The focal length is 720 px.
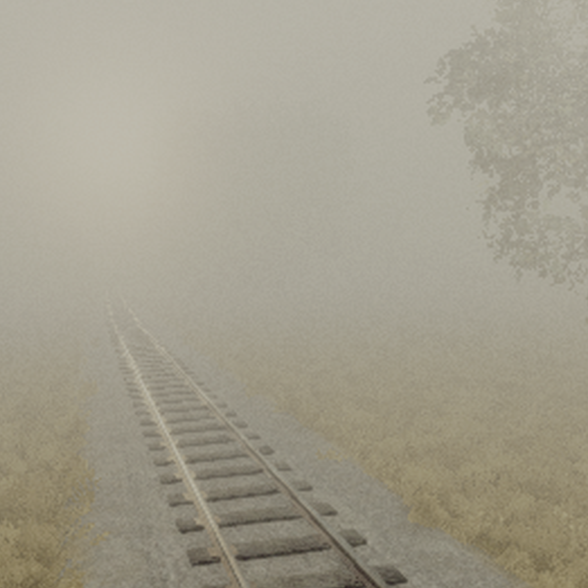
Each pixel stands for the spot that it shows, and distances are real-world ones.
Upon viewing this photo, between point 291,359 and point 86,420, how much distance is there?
10.6 m

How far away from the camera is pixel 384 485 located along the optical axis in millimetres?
13617

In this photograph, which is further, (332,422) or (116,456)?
(332,422)

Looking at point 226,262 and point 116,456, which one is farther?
point 226,262

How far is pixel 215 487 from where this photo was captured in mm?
12737

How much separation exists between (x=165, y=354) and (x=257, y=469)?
53.5 feet

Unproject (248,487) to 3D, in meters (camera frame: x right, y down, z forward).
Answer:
(-0.86, 3.45, 12.54)

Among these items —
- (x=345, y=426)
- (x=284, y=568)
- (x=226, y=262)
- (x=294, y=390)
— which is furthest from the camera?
(x=226, y=262)

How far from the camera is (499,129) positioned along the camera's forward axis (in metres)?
22.5

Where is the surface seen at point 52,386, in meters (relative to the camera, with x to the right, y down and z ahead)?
(-8.59, 3.31, 24.24)

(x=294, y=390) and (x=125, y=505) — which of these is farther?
(x=294, y=390)

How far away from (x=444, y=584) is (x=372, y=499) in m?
3.29

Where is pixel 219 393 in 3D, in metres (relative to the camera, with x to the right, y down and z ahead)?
(-2.36, 3.07, 21.58)

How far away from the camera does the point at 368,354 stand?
29.3 meters

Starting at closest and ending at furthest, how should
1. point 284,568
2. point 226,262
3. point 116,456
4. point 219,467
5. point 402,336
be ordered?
point 284,568, point 219,467, point 116,456, point 402,336, point 226,262

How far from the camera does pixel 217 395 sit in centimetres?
2123

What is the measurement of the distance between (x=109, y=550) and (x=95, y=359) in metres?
22.0
